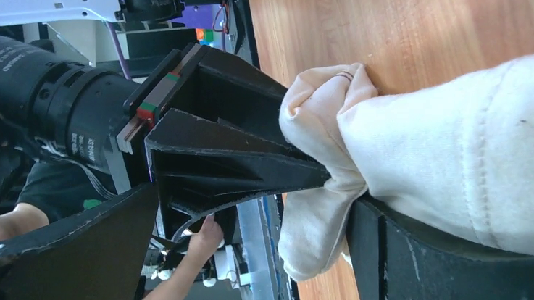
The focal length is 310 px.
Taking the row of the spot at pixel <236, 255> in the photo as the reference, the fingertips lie above it.
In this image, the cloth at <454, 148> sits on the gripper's right.
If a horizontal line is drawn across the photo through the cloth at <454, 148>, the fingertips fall below it.
